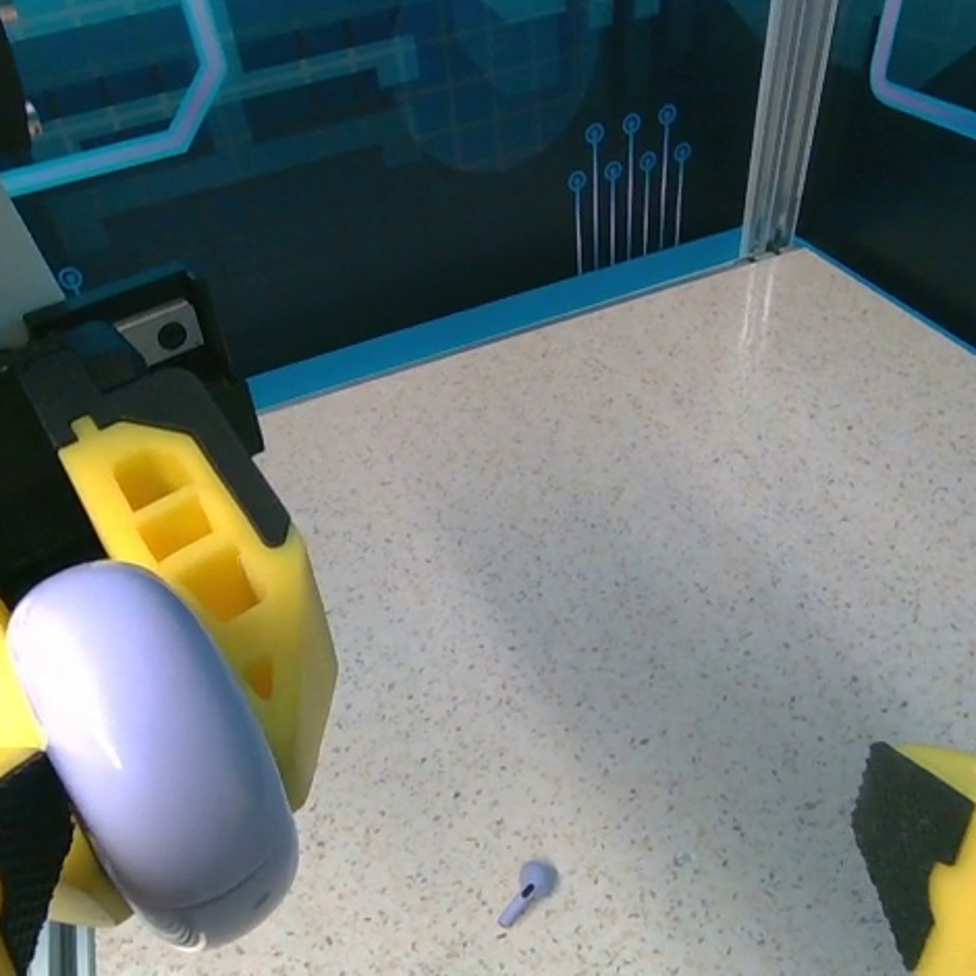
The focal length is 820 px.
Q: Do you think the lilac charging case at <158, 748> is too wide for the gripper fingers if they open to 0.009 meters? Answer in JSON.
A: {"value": true}
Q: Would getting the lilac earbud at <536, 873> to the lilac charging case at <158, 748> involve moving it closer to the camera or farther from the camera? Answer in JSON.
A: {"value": "closer"}
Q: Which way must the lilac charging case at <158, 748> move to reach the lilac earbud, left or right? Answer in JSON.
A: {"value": "right"}
